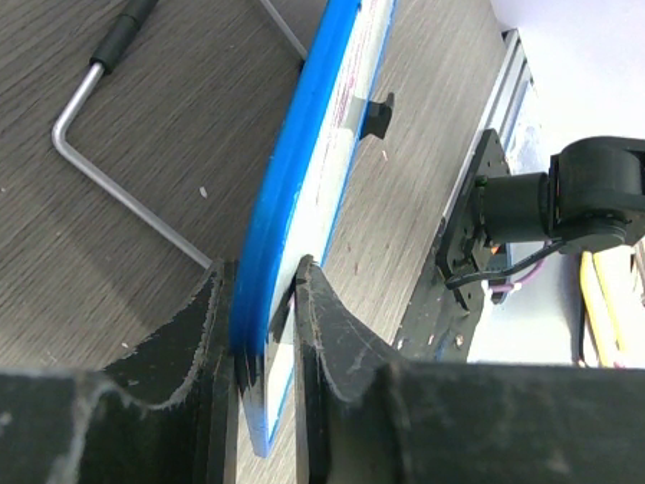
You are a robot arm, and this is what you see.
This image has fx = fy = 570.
(1) Report the depth difference of the spot at pixel 135,299 with respect to the spot at pixel 352,7. In cm, please. Tell me briefly.
Solution: About 12.9 centimetres further away.
(2) From this vantage point, how far off is the spot at pixel 236,42? In cm, please. Answer in a sentence.
Solution: I'd say 29.1 centimetres.
(3) What distance is the spot at pixel 35,445 from the camera at? In cm, please. Tell me briefly.
Solution: Close to 3.1 centimetres.
(4) So is the spot at pixel 267,358 further from the camera than 6.9 centimetres, would you say? Write 1 for yes and 0 for no.
Solution: 1
(5) how far is it the spot at pixel 135,299 to the spot at pixel 223,326
In cm, please. Tell me briefly.
Solution: Close to 14.8 centimetres.
(6) What is the distance between the camera and the spot at pixel 290,163? In cm, please. Answer in a sentence.
Solution: It's about 9.8 centimetres away.
(7) Measure the straight-line distance from the spot at pixel 35,445 to the spot at pixel 267,358. In cm, please. Answer in a sentence.
Solution: It's about 8.6 centimetres.
